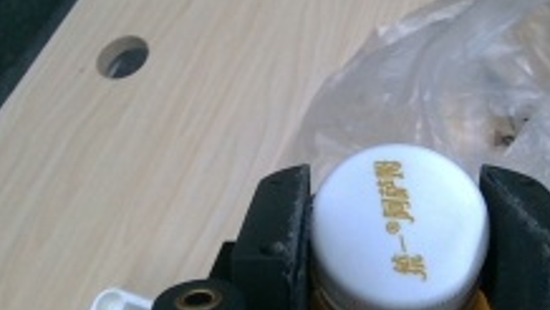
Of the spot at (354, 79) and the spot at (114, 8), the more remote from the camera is the spot at (114, 8).
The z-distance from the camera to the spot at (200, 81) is 49.6 cm.
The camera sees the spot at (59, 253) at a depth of 44.4 cm.
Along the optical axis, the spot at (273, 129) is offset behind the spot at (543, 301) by 38.2 cm.
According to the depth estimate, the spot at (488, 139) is 37.8 cm from the camera.
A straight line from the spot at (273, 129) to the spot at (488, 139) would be 17.0 cm long.
